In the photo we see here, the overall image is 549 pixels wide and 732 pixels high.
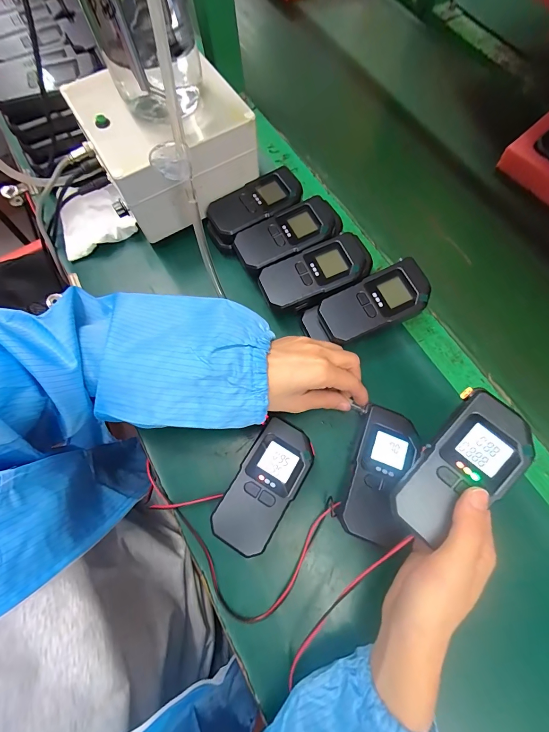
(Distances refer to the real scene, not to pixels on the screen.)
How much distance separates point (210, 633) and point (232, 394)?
34.4 centimetres

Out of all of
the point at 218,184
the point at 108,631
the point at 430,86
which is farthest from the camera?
the point at 430,86

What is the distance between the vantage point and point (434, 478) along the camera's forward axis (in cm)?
24.0

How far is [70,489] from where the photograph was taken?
290mm

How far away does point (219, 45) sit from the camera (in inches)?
17.02

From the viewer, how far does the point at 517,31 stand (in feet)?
1.816

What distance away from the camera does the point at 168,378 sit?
0.880ft

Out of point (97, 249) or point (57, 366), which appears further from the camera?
point (97, 249)

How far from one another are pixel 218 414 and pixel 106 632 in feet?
0.634

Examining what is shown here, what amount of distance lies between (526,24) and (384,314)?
657mm

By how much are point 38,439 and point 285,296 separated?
28.7 cm

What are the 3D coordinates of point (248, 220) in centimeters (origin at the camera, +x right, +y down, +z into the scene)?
(-3.0, -16.8, 36.8)

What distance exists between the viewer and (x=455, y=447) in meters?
0.242

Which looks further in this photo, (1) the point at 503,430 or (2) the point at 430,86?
(2) the point at 430,86

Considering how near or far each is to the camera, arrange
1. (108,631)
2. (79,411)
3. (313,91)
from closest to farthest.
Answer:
1. (108,631)
2. (79,411)
3. (313,91)

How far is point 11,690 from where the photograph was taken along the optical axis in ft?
0.622

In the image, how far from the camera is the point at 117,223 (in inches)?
15.51

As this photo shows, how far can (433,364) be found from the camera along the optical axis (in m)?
0.345

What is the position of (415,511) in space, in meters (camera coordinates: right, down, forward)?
(0.105, 0.109, 0.239)

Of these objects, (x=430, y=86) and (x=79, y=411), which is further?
(x=430, y=86)

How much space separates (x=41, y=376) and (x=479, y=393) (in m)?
0.363

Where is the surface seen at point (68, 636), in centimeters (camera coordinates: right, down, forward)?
(-14.9, 19.6, 23.0)

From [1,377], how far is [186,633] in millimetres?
345
